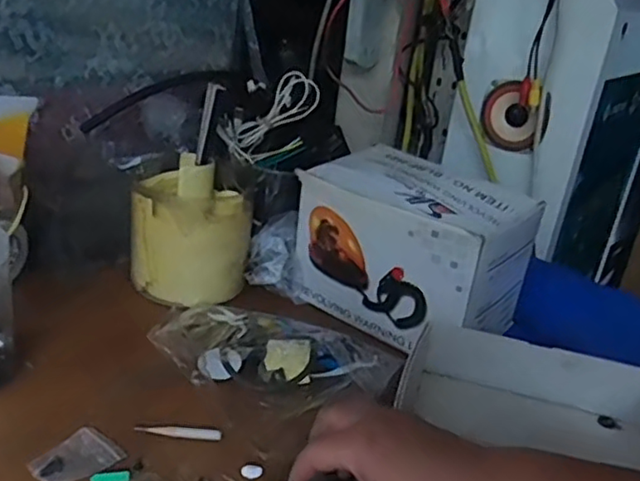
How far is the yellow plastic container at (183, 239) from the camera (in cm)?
66.0
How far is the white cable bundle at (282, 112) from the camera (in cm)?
67.2
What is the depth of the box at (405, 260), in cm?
64.8
